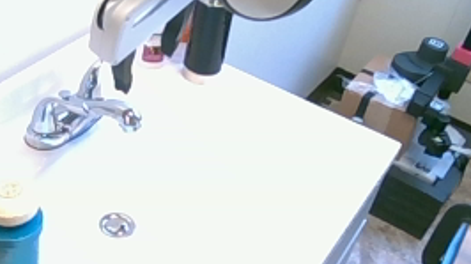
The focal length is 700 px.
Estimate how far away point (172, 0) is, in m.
0.759
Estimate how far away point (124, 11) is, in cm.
68.9
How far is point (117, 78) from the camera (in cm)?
83.5
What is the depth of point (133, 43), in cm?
74.5
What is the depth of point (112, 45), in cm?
71.4
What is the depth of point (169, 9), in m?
0.766
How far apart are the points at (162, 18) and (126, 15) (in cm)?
8.5
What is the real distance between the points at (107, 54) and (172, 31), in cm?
15.9
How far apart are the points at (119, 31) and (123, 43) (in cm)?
2.4
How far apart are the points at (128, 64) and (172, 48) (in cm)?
11.1
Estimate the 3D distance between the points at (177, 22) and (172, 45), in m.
0.040
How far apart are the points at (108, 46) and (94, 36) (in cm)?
1.9
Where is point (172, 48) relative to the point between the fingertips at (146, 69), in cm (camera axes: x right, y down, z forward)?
3.3, -2.7, 0.4
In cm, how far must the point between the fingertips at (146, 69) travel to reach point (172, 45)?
4.5
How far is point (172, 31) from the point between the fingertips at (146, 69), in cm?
5.8
